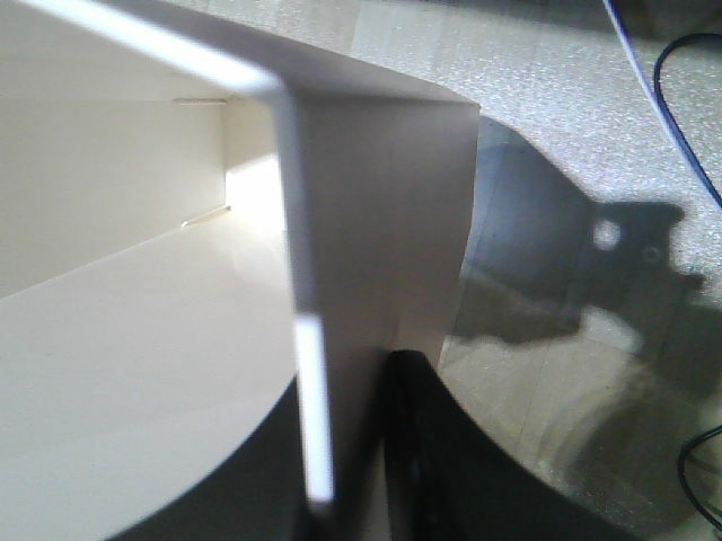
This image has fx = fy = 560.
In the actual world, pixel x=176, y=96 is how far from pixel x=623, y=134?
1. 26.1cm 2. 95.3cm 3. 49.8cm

3.

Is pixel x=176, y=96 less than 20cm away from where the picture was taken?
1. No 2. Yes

1.

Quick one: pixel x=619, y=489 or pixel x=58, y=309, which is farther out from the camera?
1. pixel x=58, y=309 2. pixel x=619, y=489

2.

